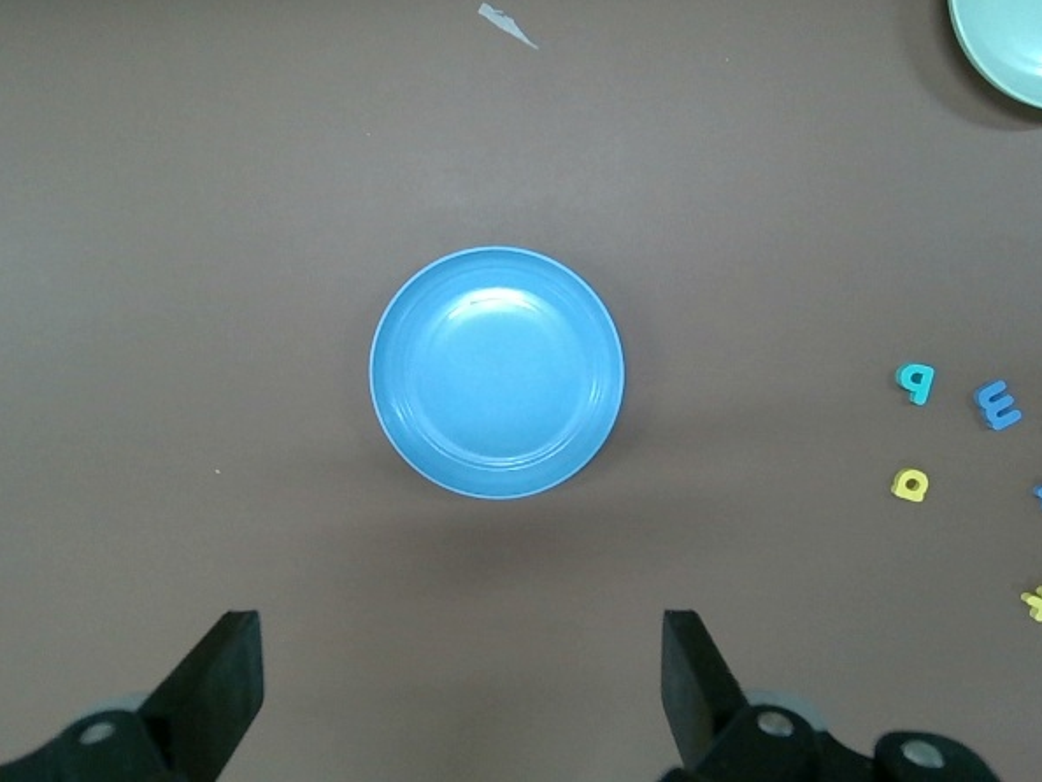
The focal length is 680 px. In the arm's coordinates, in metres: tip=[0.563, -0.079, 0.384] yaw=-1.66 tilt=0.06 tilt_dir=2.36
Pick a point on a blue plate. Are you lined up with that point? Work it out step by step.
Blue plate: pixel (495, 360)
Going straight down, the gripper lands at: (513, 381)
Error right in the image ≈ -0.014 m
Error up in the image ≈ 0.017 m
Image right, in the arm's axes = (cos(yaw), sin(yaw)) = (cos(-1.66), sin(-1.66)) = (-0.089, -0.996)
Image up, in the arm's axes = (-sin(yaw), cos(yaw)) = (0.996, -0.089)
Move = error right * image right + error up * image up = -0.014 * (-0.089, -0.996) + 0.017 * (0.996, -0.089) = (0.018, 0.012) m
New position = tip + move = (0.563, -0.079) + (0.018, 0.012) = (0.581, -0.067) m
Length of the move = sqrt(0.018^2 + 0.012^2) = 0.022 m
Lined up (within 0.02 m)? 0.022 >= 0.02, so no
